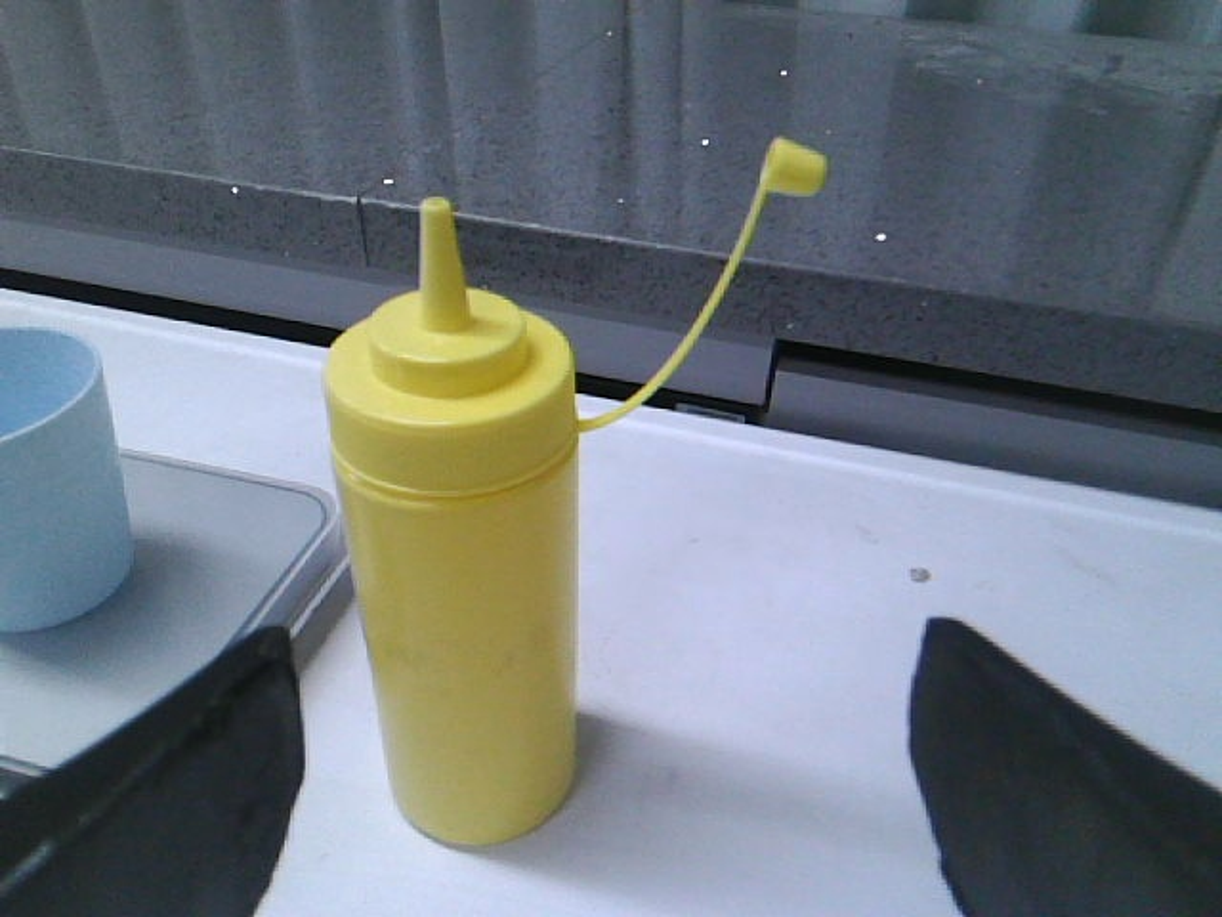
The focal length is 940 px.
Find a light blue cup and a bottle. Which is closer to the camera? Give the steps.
Light blue cup: at (65, 530), depth ≈ 30.0 cm
Bottle: at (451, 386), depth ≈ 21.5 cm
Depths: 21.5 < 30.0
Closer: bottle
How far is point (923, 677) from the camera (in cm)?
11.4
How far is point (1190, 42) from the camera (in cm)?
88.3
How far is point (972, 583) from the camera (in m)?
0.407
